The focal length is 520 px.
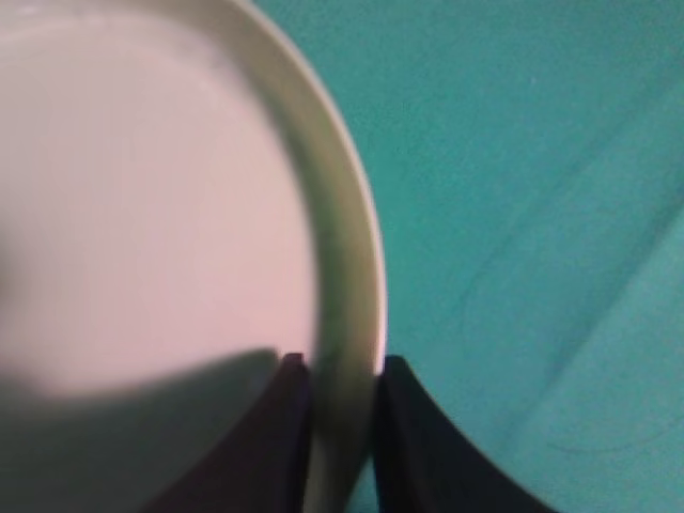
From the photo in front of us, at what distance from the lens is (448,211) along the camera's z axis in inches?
5.73

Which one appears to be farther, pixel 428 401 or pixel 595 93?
pixel 595 93

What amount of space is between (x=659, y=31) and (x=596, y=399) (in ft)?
0.351

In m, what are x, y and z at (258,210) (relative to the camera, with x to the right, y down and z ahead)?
(-0.021, -0.006, 0.125)

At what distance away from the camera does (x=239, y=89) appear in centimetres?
12.7

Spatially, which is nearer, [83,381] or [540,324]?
[83,381]

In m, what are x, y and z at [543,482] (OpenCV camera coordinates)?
(0.051, 0.063, 0.137)

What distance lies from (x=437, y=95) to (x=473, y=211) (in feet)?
0.114

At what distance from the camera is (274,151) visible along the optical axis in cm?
12.7

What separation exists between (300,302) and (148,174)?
46mm

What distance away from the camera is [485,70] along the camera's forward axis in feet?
0.497

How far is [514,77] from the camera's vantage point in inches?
5.96

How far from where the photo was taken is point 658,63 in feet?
0.502

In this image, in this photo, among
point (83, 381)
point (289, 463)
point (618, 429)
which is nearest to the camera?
point (289, 463)

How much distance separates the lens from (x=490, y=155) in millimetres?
148

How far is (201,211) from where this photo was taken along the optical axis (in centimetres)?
12.2

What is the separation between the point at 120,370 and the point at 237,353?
0.025 metres

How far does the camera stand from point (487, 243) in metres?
0.145

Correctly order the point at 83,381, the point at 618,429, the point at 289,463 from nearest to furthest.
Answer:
the point at 289,463 < the point at 83,381 < the point at 618,429

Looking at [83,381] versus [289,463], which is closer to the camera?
[289,463]

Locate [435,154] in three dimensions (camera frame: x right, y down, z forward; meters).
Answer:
(0.026, -0.023, 0.148)
